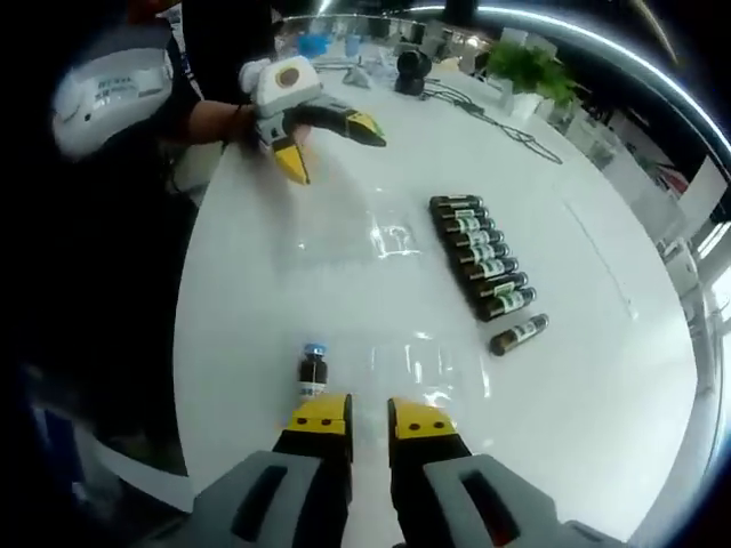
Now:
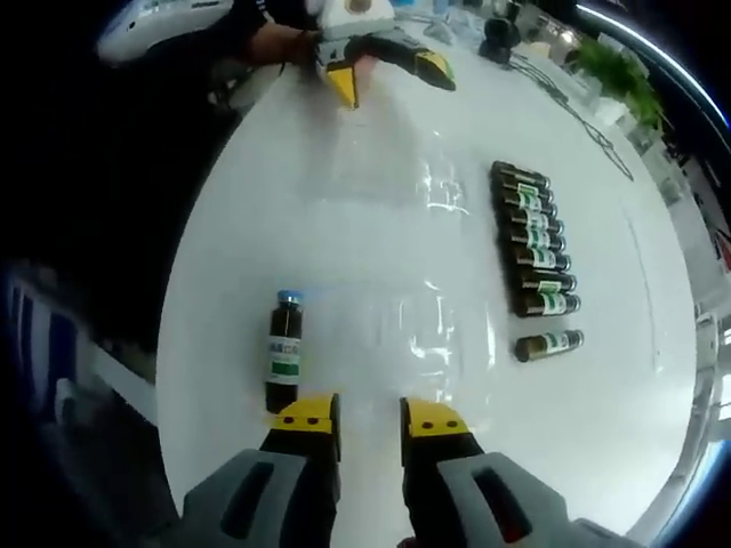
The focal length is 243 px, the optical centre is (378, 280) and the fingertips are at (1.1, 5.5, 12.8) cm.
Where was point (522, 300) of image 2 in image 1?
[484, 308]
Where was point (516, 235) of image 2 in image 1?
[464, 257]
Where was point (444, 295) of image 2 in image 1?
[419, 325]
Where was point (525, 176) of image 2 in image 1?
[460, 202]
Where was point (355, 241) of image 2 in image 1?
[333, 301]
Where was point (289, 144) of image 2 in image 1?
[250, 223]
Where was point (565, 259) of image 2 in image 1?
[512, 261]
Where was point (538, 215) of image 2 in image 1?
[478, 233]
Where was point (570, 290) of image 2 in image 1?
[524, 285]
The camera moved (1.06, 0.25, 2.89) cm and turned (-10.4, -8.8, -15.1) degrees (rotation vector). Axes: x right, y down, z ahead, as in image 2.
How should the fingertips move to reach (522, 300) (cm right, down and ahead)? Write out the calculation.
Same point in image 1: (484, 308)
Lens distortion: too large to triangulate
Depth by eye ≈ 15.0 cm
Right of the camera ≈ 10.2 cm
Down from the camera ≈ 1.4 cm
Offset = (right, down, depth) − fingertips = (10.2, 1.4, 15.0) − (1.1, 5.5, 12.8) = (9.1, -4.1, 2.2) cm
If I closed now, would that point be between the fingertips? no
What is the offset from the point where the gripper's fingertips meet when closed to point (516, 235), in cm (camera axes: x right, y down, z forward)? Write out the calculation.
Same point in image 1: (464, 257)
Lens distortion: too large to triangulate
Depth by eye ≈ 16.2 cm
Right of the camera ≈ 10.6 cm
Down from the camera ≈ -3.4 cm
Offset = (right, down, depth) − fingertips = (10.6, -3.4, 16.2) − (1.1, 5.5, 12.8) = (9.5, -8.9, 3.4) cm
If I closed now, would that point be between the fingertips? no
